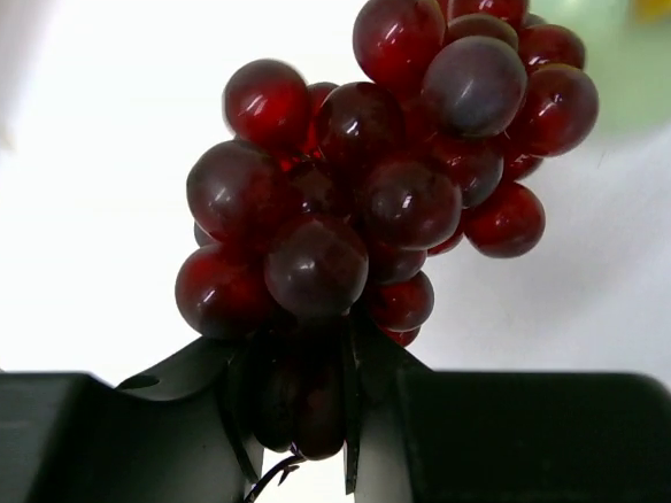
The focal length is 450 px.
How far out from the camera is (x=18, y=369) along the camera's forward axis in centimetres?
50.5

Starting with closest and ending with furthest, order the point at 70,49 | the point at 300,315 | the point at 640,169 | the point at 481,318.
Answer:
the point at 300,315 → the point at 640,169 → the point at 481,318 → the point at 70,49

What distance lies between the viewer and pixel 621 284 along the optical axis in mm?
302

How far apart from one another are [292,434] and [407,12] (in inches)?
4.21

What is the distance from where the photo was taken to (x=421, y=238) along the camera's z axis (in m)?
0.106

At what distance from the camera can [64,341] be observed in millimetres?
469

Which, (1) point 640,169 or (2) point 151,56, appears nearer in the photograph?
(1) point 640,169

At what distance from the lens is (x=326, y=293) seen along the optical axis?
0.095 meters

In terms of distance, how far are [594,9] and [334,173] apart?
0.237m

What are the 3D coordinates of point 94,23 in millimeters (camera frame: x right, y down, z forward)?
(-192, -182, 349)

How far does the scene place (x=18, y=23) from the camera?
0.368m

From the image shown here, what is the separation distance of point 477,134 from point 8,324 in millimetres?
559

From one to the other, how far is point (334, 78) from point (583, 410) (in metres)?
0.310

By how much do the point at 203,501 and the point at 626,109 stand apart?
30.6 cm

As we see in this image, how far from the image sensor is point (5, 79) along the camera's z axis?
0.390m

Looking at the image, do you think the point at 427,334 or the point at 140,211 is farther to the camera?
the point at 140,211

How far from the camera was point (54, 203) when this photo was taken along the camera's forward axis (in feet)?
1.366

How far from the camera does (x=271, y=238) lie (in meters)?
0.101

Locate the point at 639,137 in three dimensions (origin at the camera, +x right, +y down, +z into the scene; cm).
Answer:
(18.3, -6.9, 27.4)

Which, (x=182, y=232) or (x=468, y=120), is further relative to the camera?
(x=182, y=232)

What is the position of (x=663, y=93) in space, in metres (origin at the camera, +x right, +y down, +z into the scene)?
(0.191, -0.092, 0.264)

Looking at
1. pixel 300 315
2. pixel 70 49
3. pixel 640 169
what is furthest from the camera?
pixel 70 49

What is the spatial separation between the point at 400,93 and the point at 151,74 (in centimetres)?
29.7
